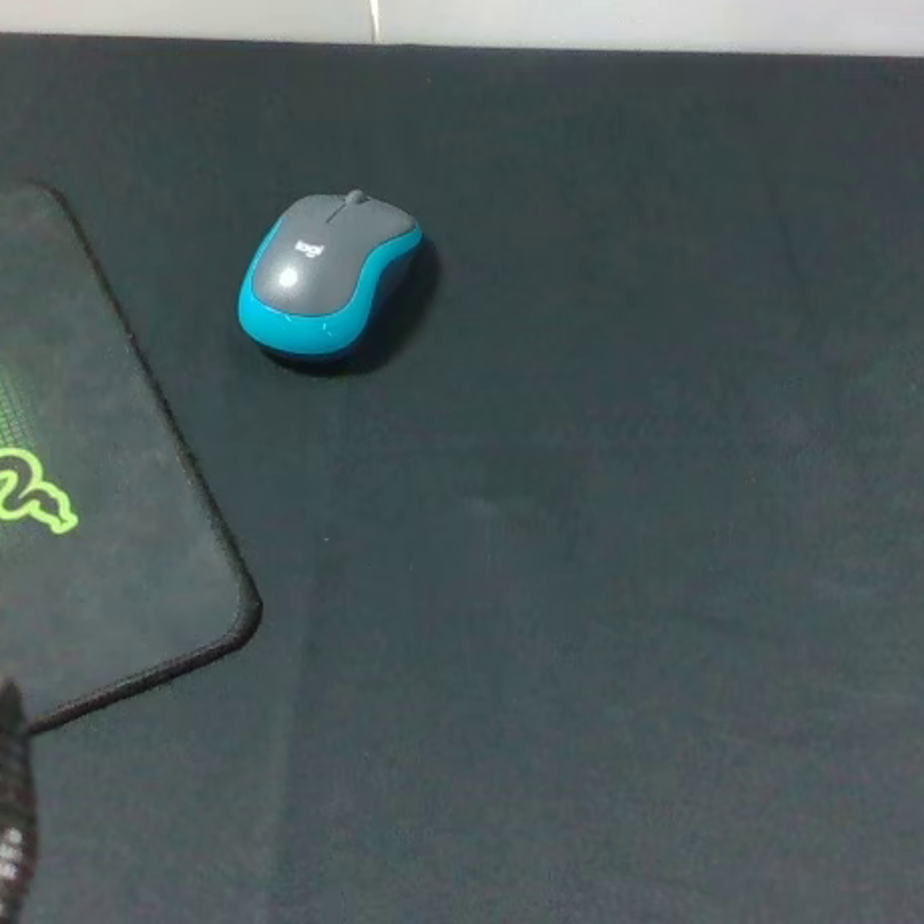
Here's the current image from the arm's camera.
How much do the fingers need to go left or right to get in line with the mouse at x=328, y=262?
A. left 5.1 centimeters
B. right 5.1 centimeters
A. left 5.1 centimeters
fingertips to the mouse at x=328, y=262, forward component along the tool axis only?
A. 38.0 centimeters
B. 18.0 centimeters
A. 38.0 centimeters
